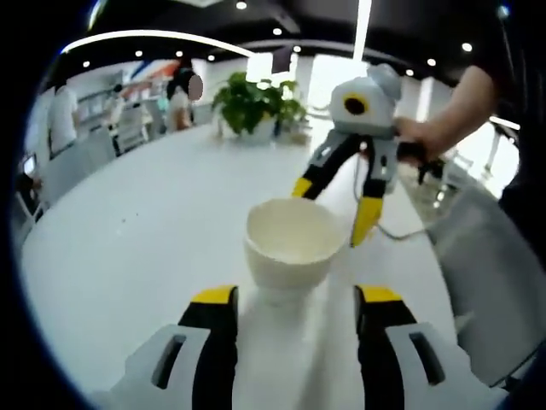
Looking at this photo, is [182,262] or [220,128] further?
[220,128]

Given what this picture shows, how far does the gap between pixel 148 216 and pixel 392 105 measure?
0.42 meters

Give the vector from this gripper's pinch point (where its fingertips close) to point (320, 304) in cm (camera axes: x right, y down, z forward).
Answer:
(3.6, 5.8, 6.5)

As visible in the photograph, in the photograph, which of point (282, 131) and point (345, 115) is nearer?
point (345, 115)

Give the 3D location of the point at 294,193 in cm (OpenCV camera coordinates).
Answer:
(0.4, -2.0, 21.6)

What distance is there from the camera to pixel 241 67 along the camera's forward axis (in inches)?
163.41

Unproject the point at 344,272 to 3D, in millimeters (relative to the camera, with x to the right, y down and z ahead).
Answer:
(72, 85, 231)

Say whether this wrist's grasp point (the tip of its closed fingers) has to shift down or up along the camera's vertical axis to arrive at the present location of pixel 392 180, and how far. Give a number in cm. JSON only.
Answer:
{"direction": "up", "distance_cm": 8.2}

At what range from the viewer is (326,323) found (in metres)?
0.17

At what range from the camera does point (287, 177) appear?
0.46 m

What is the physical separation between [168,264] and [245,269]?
4.41 inches

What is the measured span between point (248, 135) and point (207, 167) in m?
0.28

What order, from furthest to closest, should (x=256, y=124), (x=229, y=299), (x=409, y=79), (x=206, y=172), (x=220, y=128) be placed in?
(x=409, y=79) → (x=220, y=128) → (x=256, y=124) → (x=206, y=172) → (x=229, y=299)

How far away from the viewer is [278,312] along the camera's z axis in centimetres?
17.7

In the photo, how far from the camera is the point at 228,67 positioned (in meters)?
4.09

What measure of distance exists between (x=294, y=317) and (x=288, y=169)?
0.40m

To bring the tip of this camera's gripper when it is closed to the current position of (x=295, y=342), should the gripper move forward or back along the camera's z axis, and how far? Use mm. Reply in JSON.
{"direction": "forward", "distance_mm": 25}

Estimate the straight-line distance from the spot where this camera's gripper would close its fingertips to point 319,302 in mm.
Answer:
95

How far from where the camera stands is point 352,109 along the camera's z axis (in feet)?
0.56

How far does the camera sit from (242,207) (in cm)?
32.8

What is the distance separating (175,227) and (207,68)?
6400 millimetres

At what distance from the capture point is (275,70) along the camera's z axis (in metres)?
1.76

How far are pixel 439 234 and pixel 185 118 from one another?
6.083 feet

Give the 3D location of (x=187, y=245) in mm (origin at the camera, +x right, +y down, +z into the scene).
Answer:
(-155, 52, 234)

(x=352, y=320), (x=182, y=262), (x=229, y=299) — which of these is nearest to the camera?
(x=229, y=299)

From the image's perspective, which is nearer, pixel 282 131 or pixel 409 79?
pixel 282 131

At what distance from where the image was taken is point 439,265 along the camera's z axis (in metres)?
0.26
